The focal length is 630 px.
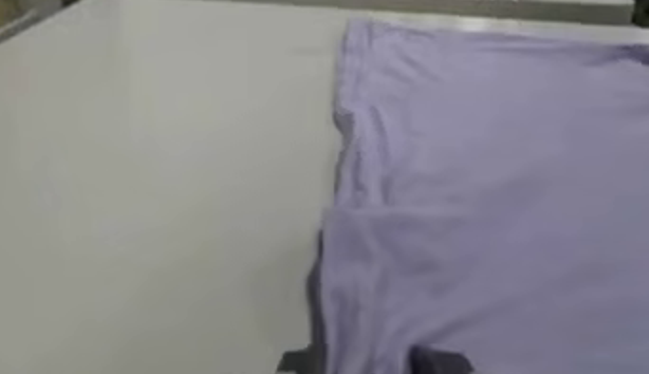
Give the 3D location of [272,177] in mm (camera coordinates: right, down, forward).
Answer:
(-25, -4, 300)

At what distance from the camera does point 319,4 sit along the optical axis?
51.5cm

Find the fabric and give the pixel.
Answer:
(642, 181)

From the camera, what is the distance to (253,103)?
36.0 cm

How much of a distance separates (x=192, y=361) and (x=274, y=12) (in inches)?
12.92

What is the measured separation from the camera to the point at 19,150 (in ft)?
1.043

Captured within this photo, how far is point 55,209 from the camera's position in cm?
27.8

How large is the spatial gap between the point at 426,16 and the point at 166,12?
20.1 centimetres

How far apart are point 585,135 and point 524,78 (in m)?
0.068

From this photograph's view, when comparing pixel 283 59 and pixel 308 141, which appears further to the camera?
pixel 283 59

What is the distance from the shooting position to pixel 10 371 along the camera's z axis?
20.7 cm

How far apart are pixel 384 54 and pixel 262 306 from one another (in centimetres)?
23.5

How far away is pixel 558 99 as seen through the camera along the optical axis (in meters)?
0.363

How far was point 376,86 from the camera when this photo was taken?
14.86 inches

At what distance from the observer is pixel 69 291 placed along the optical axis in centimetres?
23.6

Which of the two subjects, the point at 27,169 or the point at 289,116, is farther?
the point at 289,116

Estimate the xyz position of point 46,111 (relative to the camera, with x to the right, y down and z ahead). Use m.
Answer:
(-0.154, -0.042, 0.351)

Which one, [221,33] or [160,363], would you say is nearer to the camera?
[160,363]
